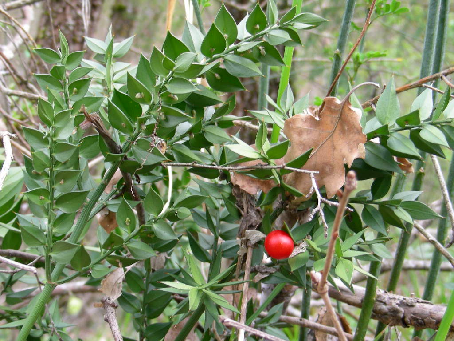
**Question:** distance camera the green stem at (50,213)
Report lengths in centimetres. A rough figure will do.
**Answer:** I'd estimate 26 centimetres.

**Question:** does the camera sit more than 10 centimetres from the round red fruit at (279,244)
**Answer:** Yep.

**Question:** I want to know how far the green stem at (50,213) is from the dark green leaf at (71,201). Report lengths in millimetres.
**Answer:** Estimated: 10 millimetres.

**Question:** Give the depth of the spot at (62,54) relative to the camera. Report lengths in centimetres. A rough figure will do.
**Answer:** It's 27 centimetres away.

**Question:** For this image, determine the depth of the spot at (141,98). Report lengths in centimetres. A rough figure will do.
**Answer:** It's 25 centimetres away.

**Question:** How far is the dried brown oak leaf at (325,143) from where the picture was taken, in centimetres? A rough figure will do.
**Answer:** 26 centimetres, roughly.

